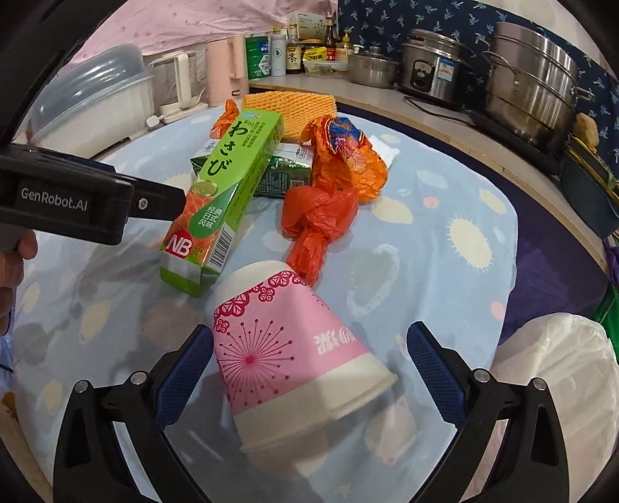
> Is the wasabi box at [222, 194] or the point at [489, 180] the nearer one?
The wasabi box at [222, 194]
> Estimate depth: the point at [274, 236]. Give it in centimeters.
19.8 centimeters
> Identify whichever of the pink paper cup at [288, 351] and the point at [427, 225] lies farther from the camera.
The point at [427, 225]
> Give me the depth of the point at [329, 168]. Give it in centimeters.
20.7 centimeters
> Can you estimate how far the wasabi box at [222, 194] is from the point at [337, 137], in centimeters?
11.1 centimeters
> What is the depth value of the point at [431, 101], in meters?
0.564 meters
